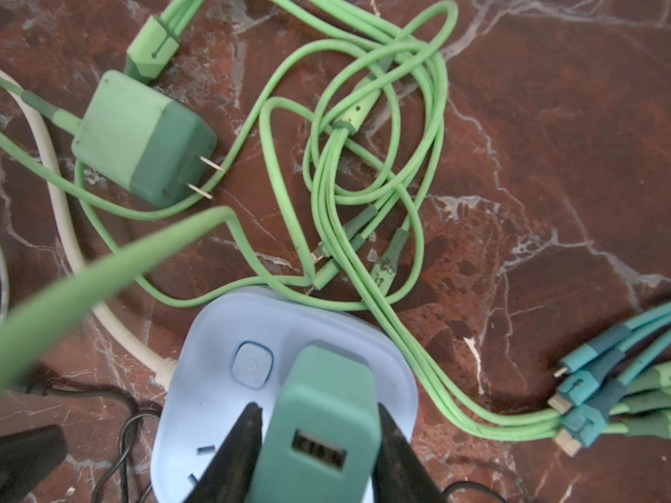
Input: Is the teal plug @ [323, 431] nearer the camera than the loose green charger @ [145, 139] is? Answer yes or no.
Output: yes
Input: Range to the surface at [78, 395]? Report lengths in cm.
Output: It's about 13.5 cm away.
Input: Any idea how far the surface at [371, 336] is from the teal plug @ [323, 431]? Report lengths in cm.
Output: Roughly 4.8 cm in a straight line.
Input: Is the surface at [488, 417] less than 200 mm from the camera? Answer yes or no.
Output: yes
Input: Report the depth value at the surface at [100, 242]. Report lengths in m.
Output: I'd estimate 0.139 m.
